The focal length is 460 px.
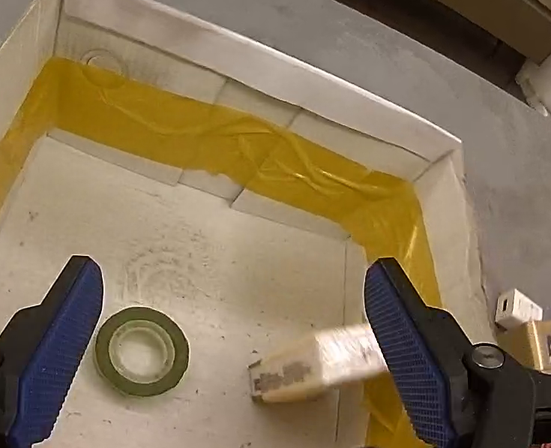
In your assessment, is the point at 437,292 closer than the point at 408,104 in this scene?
Yes

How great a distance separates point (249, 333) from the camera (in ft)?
0.87

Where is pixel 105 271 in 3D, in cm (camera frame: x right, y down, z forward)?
(-9.3, 2.8, 24.4)

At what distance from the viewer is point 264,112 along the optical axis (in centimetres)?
23.1

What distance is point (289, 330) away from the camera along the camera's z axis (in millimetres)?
279

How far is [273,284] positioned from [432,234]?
10.3cm

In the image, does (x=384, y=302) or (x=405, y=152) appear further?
(x=405, y=152)

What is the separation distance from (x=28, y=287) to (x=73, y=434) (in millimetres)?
81

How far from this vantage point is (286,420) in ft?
0.82

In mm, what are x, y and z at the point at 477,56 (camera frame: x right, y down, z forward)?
(886, -676, 1750)

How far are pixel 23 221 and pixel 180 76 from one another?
0.400 ft

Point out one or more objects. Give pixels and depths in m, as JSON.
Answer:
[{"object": "tape roll", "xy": [142, 352], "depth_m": 0.229}, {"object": "cardboard box", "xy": [256, 69], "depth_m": 0.206}]

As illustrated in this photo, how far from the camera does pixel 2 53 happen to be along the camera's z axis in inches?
5.61

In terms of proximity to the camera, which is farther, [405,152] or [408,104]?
[408,104]

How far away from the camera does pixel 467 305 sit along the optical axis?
204 millimetres

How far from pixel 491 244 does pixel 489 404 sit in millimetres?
382

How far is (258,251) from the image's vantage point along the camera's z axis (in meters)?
0.29

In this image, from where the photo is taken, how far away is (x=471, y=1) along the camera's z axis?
1.43 m
